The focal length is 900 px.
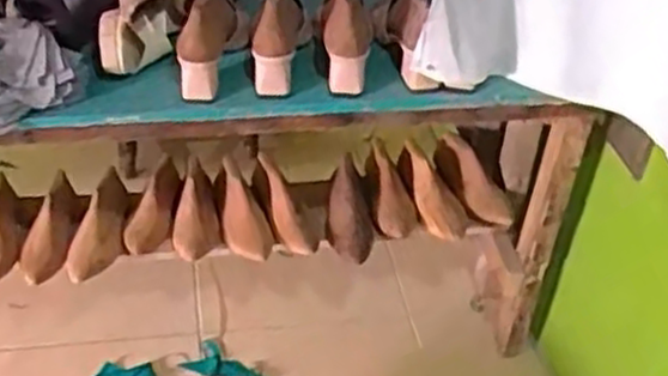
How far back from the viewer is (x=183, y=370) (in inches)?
64.44

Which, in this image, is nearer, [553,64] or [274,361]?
[553,64]

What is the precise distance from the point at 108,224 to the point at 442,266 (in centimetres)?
68.0

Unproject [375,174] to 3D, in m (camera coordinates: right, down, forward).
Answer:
(0.076, -0.027, 1.686)

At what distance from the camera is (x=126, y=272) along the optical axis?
1.789 meters

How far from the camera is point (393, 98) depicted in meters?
1.277

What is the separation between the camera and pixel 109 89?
1211 mm

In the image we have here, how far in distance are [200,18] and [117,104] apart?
163mm

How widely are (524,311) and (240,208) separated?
0.543 metres

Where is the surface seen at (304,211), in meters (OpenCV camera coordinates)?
(-0.055, 0.042, 1.665)

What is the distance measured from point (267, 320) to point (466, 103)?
0.685m

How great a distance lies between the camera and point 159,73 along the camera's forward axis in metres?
1.256

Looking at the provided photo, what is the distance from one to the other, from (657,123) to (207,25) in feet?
2.126

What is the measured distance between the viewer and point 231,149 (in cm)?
201.0

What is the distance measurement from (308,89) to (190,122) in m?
0.167

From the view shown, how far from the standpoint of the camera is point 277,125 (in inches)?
48.54

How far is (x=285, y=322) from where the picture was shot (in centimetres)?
175.9

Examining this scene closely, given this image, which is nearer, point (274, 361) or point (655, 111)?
point (655, 111)

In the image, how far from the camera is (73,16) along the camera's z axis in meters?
1.265

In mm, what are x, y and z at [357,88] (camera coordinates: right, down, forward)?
(31, -138, 1236)
